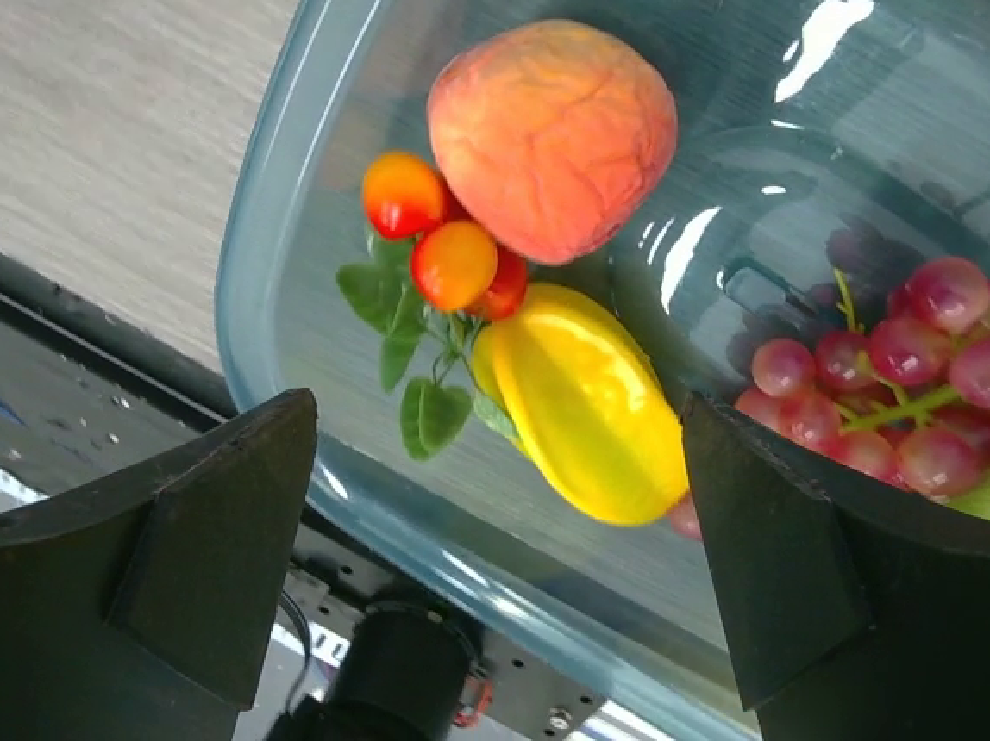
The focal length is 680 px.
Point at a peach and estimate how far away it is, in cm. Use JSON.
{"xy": [552, 124], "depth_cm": 16.3}
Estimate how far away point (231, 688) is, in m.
0.106
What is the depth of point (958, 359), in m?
0.175
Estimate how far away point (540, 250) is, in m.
0.184
